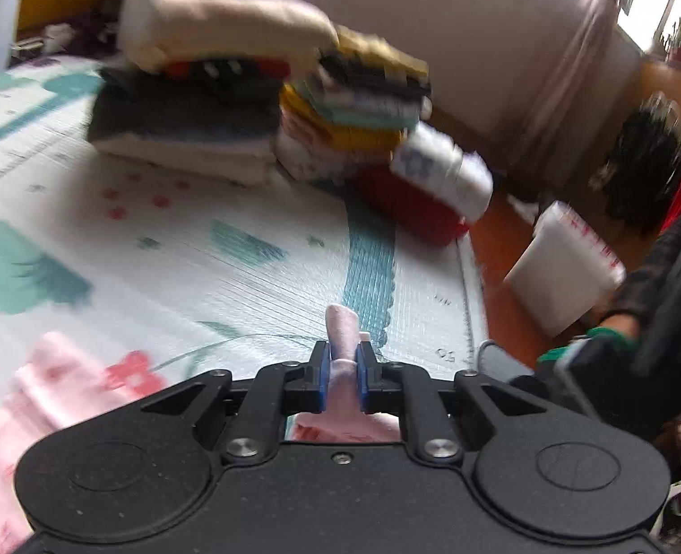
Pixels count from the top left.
Estimate, in the real 3D scene, the distance from the point at <598, 193> to the point at <478, 322>. Round it.
=> 0.98 m.
If I drew a straight line from the point at <202, 285> to the point at <459, 287>, how long would it be? Round it.
=> 0.37 m.
What is the true 3D distance from the point at <532, 212> to the point at <212, 404>? Round it.
=> 1.23 m.
closer to camera: the point at <212, 404> or the point at <459, 287>?
=> The point at <212, 404>.
